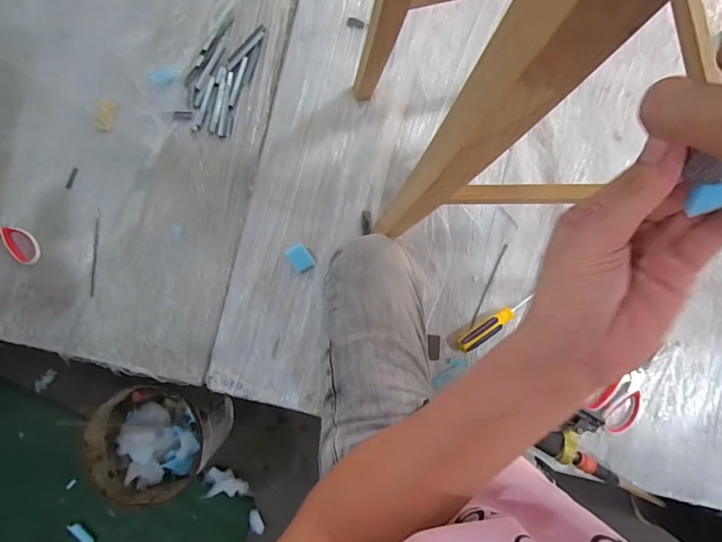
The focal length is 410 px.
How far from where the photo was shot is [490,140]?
332 millimetres

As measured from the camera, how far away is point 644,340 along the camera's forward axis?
23.8cm

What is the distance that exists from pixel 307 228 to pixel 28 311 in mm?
535

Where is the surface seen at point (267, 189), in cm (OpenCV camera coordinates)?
(-18.0, -15.5, 76.7)

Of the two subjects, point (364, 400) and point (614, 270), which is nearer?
point (614, 270)

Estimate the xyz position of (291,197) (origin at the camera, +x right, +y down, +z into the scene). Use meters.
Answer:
(-0.132, -0.138, 0.765)

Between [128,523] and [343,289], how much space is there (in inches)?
46.91

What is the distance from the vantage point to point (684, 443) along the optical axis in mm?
750

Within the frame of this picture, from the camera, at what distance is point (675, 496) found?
2.450ft

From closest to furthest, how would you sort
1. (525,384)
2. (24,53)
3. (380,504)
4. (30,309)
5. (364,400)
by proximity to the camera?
(525,384), (380,504), (364,400), (30,309), (24,53)

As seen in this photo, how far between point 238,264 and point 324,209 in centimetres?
18.9

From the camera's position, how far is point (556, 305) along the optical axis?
23.3 cm

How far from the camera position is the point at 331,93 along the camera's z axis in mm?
794

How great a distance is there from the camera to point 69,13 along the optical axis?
779mm

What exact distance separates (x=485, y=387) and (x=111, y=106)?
86.6 cm

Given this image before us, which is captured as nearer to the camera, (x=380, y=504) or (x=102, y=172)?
(x=380, y=504)

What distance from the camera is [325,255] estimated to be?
2.444 ft

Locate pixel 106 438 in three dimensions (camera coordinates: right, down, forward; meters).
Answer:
(-0.655, 0.430, 1.009)

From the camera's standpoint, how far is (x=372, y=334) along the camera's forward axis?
0.537 meters

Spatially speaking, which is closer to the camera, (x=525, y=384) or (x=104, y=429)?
(x=525, y=384)

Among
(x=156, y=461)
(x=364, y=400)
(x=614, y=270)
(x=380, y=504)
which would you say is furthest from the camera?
(x=156, y=461)

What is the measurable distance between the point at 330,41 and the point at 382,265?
0.494 metres

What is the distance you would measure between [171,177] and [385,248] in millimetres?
434
